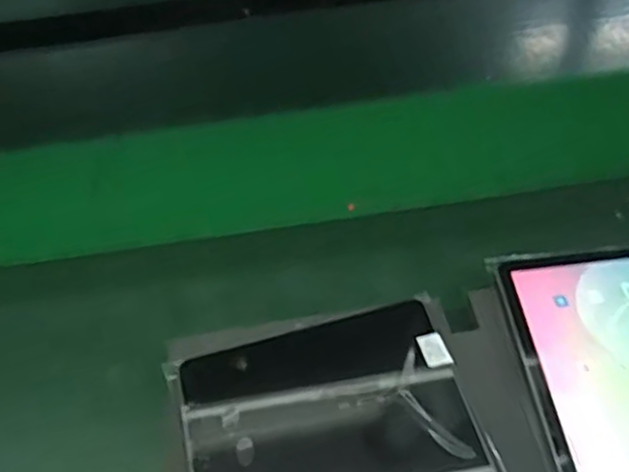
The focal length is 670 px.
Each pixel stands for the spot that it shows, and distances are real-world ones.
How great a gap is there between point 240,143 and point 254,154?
21 mm

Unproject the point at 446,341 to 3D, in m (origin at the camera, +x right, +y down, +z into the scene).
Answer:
(0.085, 0.067, 0.441)

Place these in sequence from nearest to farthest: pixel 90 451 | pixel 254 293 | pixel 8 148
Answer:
pixel 90 451, pixel 254 293, pixel 8 148

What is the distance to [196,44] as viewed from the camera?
0.805 m

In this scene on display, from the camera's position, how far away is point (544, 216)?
507mm

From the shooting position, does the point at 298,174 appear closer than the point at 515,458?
No

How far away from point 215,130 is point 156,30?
140mm

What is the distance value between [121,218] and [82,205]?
0.047m

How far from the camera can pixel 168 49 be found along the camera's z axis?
799 millimetres

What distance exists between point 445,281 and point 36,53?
1.789ft

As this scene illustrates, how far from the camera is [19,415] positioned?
17.83 inches

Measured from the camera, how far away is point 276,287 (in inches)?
18.97

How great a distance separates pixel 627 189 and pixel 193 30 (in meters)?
0.525

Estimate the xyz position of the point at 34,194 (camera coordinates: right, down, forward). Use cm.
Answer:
(-31.8, -4.8, 75.1)

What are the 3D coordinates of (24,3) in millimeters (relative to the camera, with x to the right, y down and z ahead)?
(-478, -384, 1062)

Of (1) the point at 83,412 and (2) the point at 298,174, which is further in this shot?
(2) the point at 298,174

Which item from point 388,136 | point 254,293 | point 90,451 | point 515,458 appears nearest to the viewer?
point 515,458

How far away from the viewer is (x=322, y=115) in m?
0.821

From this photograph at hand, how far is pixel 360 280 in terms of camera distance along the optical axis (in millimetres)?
492

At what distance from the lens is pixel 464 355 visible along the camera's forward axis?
43.4cm

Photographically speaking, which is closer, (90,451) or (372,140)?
(90,451)

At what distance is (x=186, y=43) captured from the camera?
2.633 feet

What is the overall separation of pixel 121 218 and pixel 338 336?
0.345 metres
